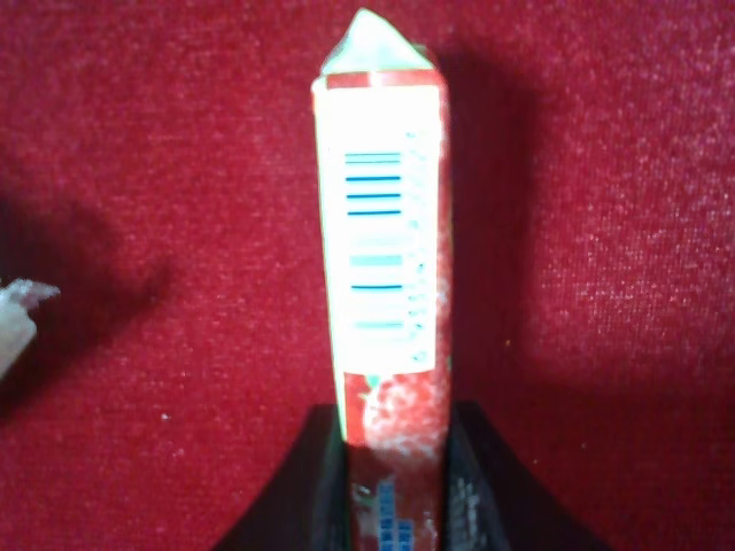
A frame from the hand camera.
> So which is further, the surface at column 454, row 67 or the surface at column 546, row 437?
the surface at column 546, row 437
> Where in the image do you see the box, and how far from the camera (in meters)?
column 379, row 254, 0.086 m
